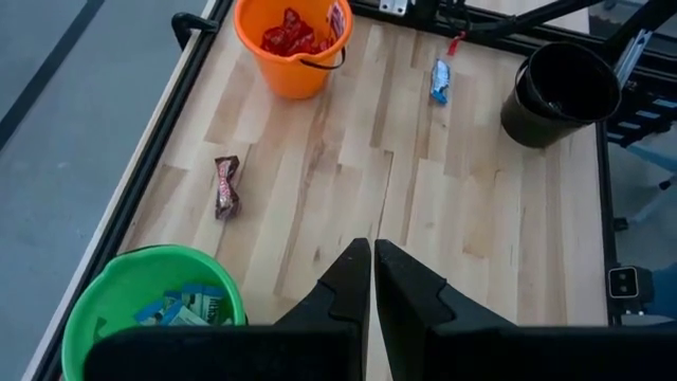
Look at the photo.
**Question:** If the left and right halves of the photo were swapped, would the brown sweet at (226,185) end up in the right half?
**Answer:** yes

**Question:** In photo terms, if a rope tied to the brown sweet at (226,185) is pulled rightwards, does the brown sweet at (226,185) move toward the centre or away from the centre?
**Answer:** toward the centre

